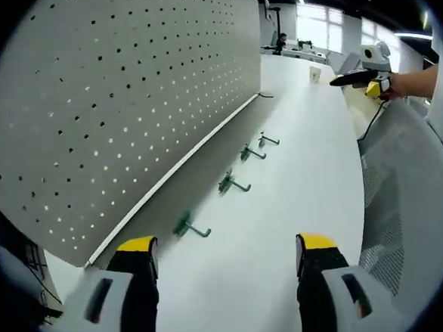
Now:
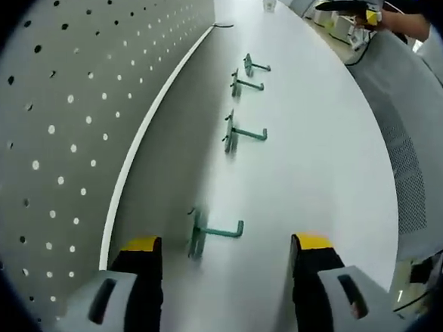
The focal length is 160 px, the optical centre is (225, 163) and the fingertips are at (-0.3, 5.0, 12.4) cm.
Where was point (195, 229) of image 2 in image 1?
[183, 221]
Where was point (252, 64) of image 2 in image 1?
[264, 137]
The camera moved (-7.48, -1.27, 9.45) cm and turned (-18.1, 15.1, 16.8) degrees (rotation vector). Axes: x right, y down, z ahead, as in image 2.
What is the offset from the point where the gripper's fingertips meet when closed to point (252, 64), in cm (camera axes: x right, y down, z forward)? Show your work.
Same point in image 1: (264, 137)
Lens distortion: large, but it mostly cancels out here
Without the rotation = (264, 137) rotated by (18.1, -15.1, -16.8) degrees = (205, 77)
Shift in x = 205 − 252 = -47 px
Pixels from centre = 205 − 225 = -20 px
Depth = (focal length × move right − pixels from centre × move ahead) ÷ shift = (160 × (-7.48) − (-20) × 9.45) ÷ (-47) = (-1196.8 − (-189)) ÷ (-47) = -1007.8 ÷ (-47) = 21.4 cm
Right of the camera ≈ 4.2 cm
Down from the camera ≈ -15.4 cm
From the fingertips = (right, down, depth) − fingertips = (4.2, -15.4, 21.4) − (-0.3, 5.0, 12.4) = (4.5, -20.4, 9.0) cm
Would the fingertips close on that exact spot? no
